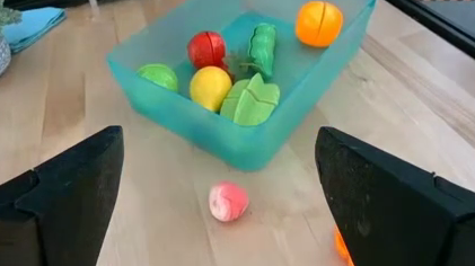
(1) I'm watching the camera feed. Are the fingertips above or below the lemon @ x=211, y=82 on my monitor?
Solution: In the picture, the fingertips are below the lemon @ x=211, y=82.
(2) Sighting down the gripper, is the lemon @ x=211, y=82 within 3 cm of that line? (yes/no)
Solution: no
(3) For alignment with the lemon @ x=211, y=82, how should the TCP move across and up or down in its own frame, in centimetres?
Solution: You'd move 1.2 cm right and 7.1 cm down.
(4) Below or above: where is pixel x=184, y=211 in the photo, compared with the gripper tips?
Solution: In the photo, pixel x=184, y=211 is below the gripper tips.
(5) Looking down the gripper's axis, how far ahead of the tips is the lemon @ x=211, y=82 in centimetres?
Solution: Looks like 24.2 cm.
